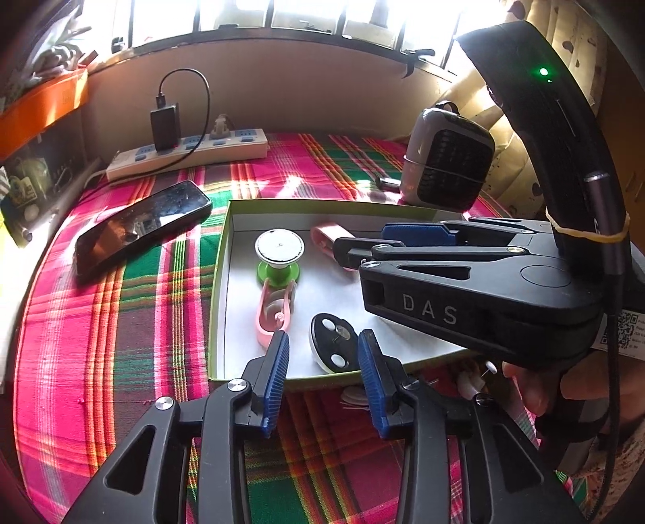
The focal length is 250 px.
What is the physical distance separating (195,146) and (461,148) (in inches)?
13.38

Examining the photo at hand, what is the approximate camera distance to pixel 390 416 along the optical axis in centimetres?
6.8

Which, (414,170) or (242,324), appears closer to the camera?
(242,324)

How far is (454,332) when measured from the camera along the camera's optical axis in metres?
0.064

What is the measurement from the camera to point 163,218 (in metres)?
0.203

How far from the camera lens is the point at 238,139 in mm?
312

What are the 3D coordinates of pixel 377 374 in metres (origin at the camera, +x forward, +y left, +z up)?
(0.086, -0.020, -0.037)

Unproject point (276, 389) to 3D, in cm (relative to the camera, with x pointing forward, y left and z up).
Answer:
(8.5, 1.7, -4.3)

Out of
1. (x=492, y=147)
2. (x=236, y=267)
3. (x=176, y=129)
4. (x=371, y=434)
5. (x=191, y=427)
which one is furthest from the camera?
(x=176, y=129)

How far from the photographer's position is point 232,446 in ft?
0.167

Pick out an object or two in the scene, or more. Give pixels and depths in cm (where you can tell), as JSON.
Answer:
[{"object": "black phone", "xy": [141, 226], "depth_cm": 19.3}, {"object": "green-rimmed white tray", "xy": [220, 282]}, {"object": "pink clip", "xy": [272, 312], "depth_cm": 15.5}, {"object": "pink capsule-shaped case", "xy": [329, 238]}, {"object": "grey heater", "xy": [448, 169], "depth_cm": 24.8}]

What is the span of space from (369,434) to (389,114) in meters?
0.578

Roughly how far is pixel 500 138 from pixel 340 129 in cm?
41.7

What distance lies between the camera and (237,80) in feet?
1.113

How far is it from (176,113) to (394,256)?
35.9 cm

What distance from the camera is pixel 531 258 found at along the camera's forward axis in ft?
0.204

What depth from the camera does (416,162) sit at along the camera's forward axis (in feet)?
0.831
